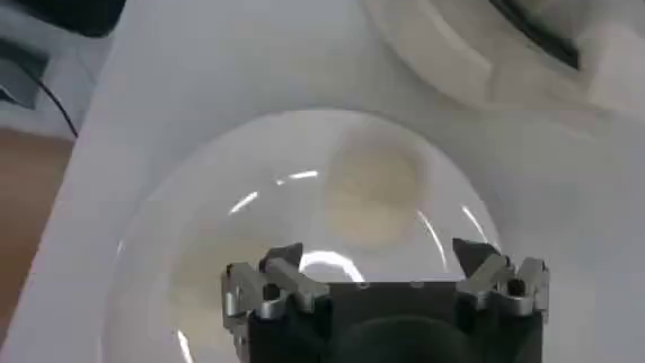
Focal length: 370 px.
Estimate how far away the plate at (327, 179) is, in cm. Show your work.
Physical span ≈ 26.5 cm
Opposite edges: (110, 289), (452, 164)
Span in pixels = sqrt((452 - 110)^2 + (289 - 164)^2) = 364 px
Distance from the camera = focal length * physical span / span in pixels = 370 * 26.5 / 364 = 26.9 cm
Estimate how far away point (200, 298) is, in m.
0.274
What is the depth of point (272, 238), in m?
0.288
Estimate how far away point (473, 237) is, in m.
0.317
